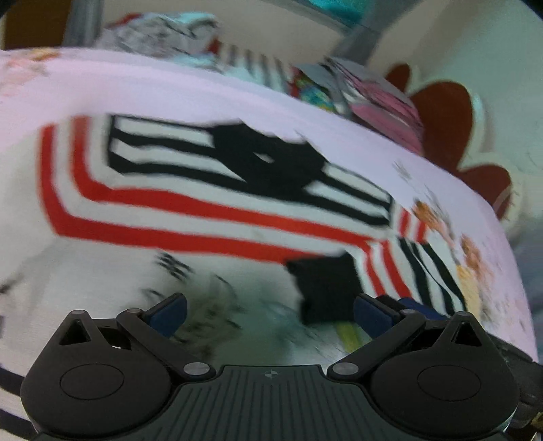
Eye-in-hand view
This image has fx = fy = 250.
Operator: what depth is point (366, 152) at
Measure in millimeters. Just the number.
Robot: 428
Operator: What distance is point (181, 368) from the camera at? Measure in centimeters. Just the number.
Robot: 6.0
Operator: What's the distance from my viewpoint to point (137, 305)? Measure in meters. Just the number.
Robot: 0.147
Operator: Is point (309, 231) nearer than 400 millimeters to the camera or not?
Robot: Yes.
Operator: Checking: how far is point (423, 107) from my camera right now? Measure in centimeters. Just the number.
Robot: 117.2
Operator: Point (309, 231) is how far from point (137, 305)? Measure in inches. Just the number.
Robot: 7.0
